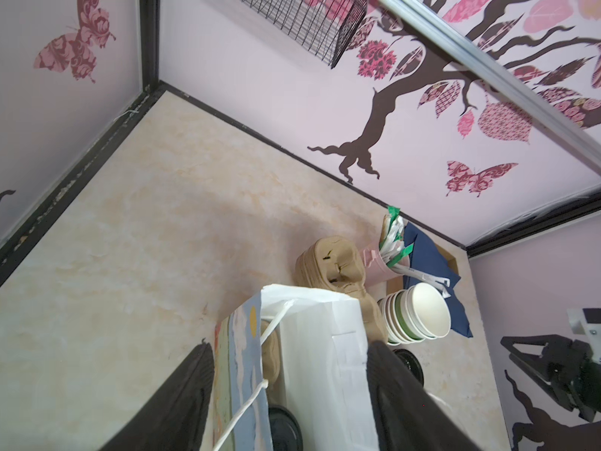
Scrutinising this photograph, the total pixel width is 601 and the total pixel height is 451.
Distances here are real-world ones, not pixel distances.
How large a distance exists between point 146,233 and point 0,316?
0.701 feet

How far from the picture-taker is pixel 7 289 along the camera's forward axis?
0.352 metres

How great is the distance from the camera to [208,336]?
45.3 centimetres

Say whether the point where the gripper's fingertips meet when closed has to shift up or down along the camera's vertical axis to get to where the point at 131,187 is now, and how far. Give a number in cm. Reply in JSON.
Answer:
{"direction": "up", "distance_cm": 12.0}

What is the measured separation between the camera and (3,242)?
1.322 feet

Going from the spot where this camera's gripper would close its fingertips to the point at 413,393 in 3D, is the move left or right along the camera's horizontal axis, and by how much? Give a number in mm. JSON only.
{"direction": "right", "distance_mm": 36}

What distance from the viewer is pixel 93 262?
0.415 metres

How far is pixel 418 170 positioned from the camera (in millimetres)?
794

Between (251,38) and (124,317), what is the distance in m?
0.587

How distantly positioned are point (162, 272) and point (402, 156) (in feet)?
2.262

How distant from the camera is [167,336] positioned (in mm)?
424

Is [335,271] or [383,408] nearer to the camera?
[383,408]

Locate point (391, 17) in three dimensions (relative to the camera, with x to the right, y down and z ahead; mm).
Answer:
(178, -386, 496)

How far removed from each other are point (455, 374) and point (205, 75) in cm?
97.2

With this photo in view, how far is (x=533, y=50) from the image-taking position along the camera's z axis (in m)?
0.508

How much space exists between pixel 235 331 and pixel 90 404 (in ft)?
0.790

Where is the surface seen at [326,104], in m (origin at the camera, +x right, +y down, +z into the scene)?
(0.066, -0.299, 0.657)

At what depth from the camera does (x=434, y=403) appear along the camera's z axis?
0.070 metres

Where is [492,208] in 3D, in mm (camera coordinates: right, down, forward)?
(634, -56, 875)

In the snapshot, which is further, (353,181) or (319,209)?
(353,181)

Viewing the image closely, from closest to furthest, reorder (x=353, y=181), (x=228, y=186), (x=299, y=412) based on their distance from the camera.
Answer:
(x=299, y=412), (x=228, y=186), (x=353, y=181)

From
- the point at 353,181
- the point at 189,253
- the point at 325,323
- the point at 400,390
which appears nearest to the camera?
the point at 400,390

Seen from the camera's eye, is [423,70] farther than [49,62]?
Yes

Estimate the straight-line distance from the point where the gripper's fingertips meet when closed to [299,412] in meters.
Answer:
0.361

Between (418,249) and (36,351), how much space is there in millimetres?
799

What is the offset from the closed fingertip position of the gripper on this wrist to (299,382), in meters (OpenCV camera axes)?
(0.002, 0.176, 0.297)

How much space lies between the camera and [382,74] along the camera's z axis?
58.5cm
